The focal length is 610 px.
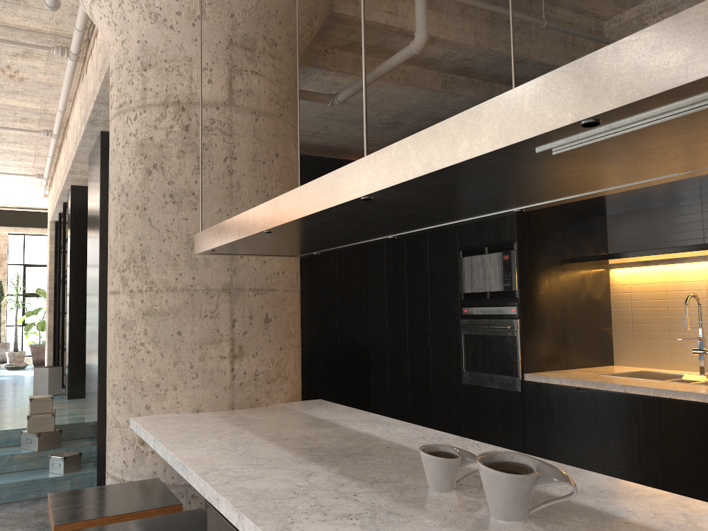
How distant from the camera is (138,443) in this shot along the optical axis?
3036 millimetres

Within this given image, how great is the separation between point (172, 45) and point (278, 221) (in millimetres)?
1738

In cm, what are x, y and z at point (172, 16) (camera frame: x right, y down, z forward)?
(-93, -127, 313)

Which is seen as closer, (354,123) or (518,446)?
(518,446)

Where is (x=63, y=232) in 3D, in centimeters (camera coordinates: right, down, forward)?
(-403, -46, 850)

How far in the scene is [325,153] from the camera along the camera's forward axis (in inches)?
264

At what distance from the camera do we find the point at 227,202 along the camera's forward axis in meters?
3.12

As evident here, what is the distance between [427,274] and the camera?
18.1 ft

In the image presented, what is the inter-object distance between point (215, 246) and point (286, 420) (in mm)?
858

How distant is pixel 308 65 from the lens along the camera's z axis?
432 cm

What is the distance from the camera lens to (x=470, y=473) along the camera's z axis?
167cm

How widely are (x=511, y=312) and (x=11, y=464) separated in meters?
4.24

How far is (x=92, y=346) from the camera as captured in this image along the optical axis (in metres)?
5.53

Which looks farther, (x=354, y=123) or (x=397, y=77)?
(x=354, y=123)

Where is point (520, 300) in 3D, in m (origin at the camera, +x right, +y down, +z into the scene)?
(1.23, 0.26, 4.52)

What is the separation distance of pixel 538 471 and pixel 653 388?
2.53 metres

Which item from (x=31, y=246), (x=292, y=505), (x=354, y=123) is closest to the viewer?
(x=292, y=505)

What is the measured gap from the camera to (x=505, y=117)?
1.02 meters

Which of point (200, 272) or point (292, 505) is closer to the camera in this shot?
point (292, 505)

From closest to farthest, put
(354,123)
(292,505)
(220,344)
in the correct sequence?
(292,505) → (220,344) → (354,123)

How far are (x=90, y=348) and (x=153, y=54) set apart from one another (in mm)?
3382

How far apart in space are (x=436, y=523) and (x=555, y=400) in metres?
3.05

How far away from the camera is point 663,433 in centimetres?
349
